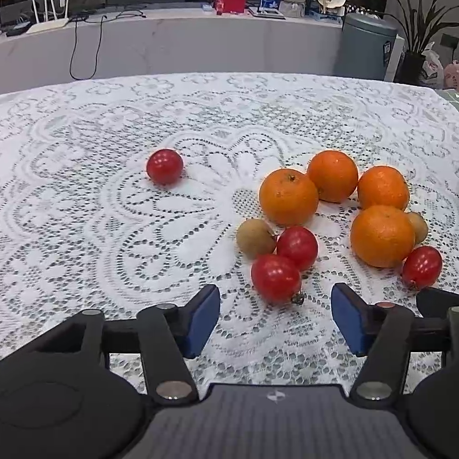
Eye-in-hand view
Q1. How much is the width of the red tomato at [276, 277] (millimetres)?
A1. ~33 mm

